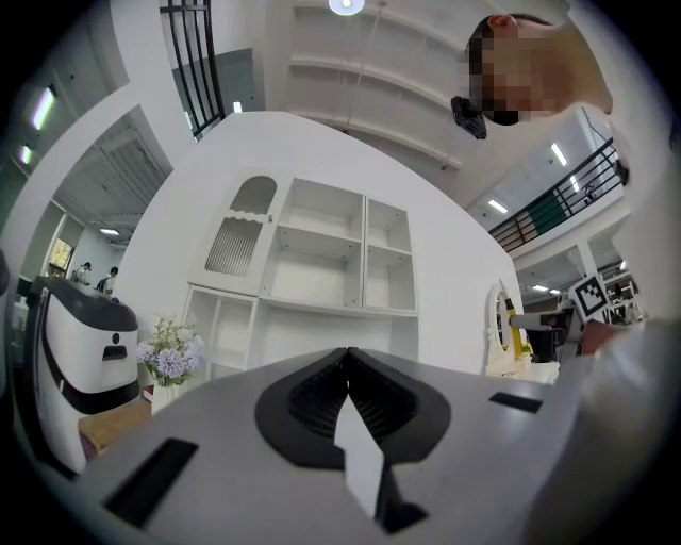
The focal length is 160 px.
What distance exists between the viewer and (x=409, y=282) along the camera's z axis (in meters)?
0.79

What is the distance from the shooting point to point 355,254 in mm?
788

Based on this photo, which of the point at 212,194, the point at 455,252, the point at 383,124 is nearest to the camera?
the point at 212,194

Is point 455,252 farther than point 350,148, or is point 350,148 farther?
point 350,148

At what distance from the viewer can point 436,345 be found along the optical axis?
915 millimetres

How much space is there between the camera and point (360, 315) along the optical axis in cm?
75.2

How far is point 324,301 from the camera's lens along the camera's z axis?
32.88 inches

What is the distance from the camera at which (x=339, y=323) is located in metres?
0.85

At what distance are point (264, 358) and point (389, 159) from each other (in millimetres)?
2091

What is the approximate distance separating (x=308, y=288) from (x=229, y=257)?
0.41 meters

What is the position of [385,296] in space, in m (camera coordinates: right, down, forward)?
(0.254, 0.153, 0.946)

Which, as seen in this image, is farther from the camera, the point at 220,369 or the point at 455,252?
the point at 455,252

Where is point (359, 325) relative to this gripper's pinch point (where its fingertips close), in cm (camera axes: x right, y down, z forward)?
(7.9, 25.2, 76.6)

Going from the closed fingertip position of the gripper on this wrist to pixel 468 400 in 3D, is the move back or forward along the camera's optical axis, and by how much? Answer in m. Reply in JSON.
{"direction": "back", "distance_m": 0.067}

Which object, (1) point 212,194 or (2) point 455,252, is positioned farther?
(2) point 455,252

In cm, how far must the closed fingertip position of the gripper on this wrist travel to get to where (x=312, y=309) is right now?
58.1

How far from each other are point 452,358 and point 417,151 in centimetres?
560.4

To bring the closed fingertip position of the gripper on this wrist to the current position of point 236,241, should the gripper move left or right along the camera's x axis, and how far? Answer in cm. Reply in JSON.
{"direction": "left", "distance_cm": 43.7}

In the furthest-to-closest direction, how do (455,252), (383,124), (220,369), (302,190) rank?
(383,124) > (455,252) > (302,190) > (220,369)

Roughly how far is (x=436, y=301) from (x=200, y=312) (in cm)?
133.6

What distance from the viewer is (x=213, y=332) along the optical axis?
2.061ft

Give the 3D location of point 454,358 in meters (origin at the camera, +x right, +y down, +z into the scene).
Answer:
(0.782, 0.614, 0.916)

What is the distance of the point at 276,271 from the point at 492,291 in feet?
5.90

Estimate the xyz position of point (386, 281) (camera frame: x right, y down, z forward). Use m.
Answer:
(0.269, 0.064, 0.980)

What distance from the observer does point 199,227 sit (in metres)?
0.84

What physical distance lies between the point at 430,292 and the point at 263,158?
172.1 centimetres

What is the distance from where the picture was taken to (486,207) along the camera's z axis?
422.2 centimetres
